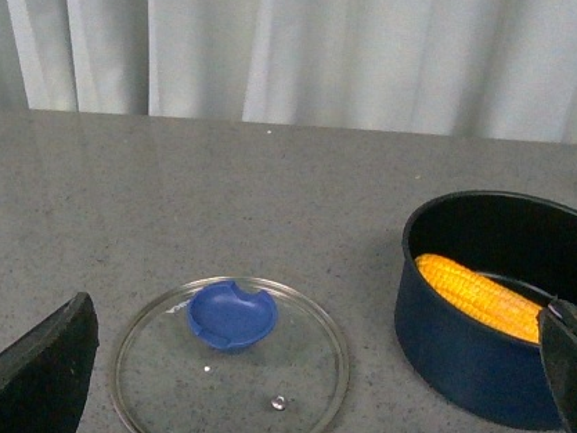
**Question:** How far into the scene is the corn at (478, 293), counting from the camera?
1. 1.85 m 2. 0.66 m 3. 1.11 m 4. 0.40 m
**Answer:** 4. 0.40 m

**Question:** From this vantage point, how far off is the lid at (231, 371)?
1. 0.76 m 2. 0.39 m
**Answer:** 2. 0.39 m

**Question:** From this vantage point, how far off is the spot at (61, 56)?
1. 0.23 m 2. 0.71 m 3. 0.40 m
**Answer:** 2. 0.71 m

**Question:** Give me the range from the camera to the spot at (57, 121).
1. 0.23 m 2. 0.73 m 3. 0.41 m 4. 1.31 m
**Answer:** 2. 0.73 m

